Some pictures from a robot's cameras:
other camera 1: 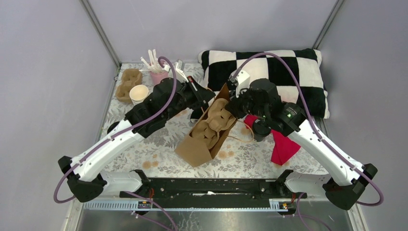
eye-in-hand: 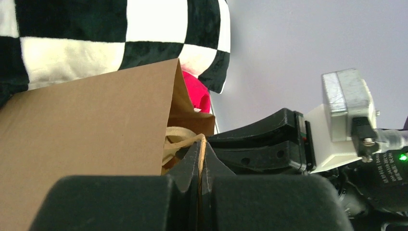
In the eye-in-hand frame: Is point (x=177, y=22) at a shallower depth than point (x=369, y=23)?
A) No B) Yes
B
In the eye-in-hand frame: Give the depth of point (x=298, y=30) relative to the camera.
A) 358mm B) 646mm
B
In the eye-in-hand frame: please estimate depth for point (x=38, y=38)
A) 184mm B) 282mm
B
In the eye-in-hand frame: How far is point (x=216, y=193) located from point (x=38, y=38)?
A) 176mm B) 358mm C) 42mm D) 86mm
B
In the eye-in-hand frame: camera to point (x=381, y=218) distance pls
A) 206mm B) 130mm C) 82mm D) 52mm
A
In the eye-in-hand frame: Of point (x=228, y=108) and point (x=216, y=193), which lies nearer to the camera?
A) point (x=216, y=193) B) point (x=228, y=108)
A
